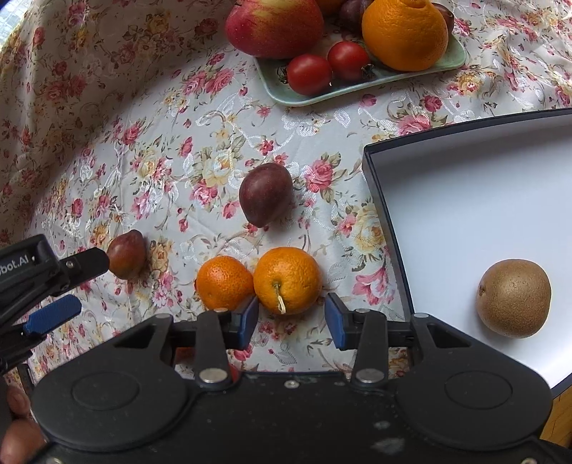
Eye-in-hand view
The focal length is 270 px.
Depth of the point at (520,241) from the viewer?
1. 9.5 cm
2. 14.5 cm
2. 14.5 cm
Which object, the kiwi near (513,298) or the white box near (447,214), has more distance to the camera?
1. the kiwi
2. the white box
2. the white box
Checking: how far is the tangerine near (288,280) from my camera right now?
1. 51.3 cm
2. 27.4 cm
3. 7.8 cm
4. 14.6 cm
4. 14.6 cm
